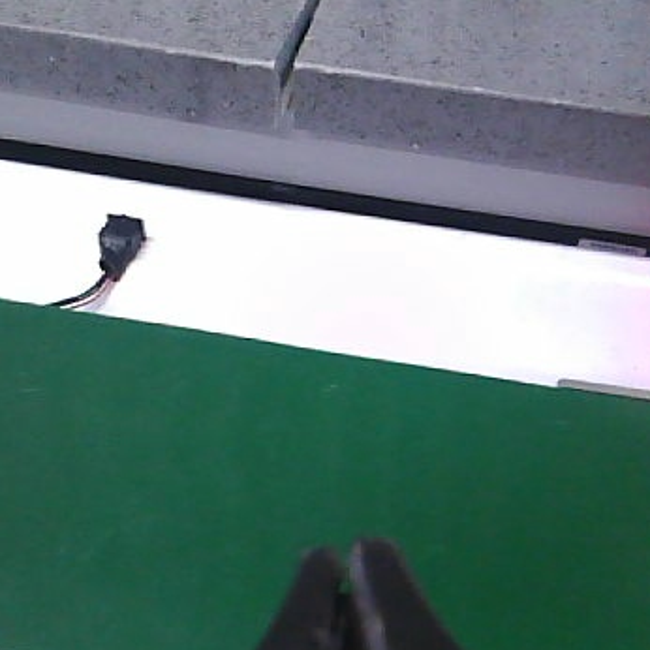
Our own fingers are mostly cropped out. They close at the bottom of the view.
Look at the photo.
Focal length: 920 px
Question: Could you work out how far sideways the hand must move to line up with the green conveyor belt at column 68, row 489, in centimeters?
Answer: Close to 10.1 centimeters left.

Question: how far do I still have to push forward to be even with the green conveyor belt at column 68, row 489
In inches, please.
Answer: 7.6 inches in the pointing direction.

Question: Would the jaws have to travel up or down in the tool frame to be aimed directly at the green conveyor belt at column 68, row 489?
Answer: Move down.

